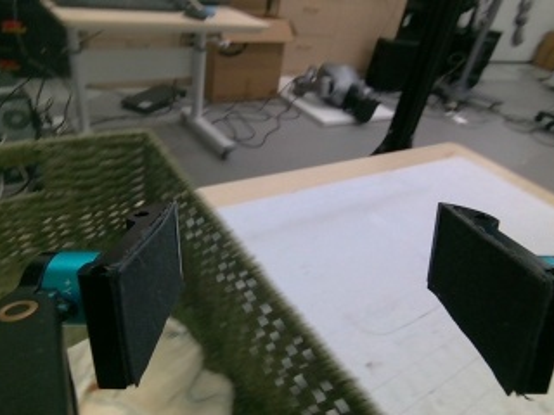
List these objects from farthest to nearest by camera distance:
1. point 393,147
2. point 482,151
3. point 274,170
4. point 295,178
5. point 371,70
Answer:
point 371,70, point 482,151, point 274,170, point 393,147, point 295,178

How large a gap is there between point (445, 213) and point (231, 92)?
2.52 metres

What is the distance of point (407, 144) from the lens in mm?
1575

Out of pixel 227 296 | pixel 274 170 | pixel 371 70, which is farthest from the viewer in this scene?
pixel 371 70

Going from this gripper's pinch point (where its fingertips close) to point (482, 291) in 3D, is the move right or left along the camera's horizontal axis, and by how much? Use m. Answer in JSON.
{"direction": "right", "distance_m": 0.038}

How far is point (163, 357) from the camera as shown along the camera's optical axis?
28.5cm

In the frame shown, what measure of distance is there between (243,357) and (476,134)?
2.98 metres

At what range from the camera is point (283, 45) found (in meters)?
2.48

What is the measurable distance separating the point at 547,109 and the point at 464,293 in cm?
450.2

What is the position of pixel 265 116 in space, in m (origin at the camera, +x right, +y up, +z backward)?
(-0.073, 0.584, -2.417)

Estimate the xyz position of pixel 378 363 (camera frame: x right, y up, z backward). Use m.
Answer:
(0.086, -0.133, -0.321)

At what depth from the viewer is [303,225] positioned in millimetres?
463

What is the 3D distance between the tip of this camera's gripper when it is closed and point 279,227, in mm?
340

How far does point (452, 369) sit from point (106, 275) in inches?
13.64

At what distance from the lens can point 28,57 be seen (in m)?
2.15

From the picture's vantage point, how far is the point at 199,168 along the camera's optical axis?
69.48 inches

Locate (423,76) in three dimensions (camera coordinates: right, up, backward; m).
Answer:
(0.553, 0.495, -1.429)

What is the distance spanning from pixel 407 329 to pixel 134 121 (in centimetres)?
200.9

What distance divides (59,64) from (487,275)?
2.67m

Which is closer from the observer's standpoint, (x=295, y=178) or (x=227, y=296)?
(x=227, y=296)

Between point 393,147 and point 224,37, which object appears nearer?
point 393,147

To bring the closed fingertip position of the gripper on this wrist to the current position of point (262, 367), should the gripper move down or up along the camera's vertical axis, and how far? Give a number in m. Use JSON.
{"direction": "down", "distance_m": 0.091}

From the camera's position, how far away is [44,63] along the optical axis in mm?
2180

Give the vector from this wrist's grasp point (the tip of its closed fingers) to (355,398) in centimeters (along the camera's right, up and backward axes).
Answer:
(2.7, -7.6, -5.1)

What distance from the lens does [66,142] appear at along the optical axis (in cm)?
30.3

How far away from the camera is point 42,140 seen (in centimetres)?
29.5
